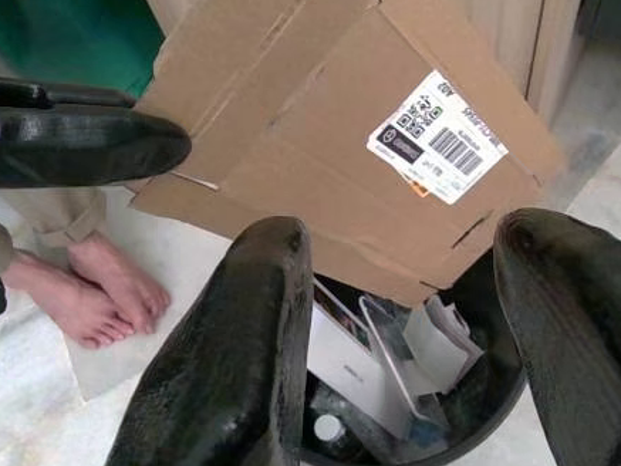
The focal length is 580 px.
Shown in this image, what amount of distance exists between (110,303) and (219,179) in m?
0.709

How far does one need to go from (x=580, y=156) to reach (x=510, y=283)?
91.5 cm

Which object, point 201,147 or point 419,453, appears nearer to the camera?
point 201,147

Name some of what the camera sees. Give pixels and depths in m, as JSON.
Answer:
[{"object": "white shipping label", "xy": [448, 145], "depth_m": 0.304}, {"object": "flattened cardboard box", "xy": [351, 139], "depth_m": 0.272}]

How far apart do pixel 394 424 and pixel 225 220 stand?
16.75 inches

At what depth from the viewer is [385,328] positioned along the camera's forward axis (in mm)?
650

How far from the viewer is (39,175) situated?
205 mm

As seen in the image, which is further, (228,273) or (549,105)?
(549,105)

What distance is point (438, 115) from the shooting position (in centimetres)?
28.4

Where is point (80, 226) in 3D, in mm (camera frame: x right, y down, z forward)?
(-326, -9, 837)

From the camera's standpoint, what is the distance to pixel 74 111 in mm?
209

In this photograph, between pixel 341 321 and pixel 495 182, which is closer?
pixel 495 182

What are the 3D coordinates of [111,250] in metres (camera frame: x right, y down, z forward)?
(-0.303, 0.027, 0.895)

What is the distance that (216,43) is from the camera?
0.707ft

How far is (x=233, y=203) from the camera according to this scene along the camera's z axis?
27.7 cm

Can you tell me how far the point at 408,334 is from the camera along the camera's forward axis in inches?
26.27

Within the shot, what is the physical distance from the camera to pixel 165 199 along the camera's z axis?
0.261m

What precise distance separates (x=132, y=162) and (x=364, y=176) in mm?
120
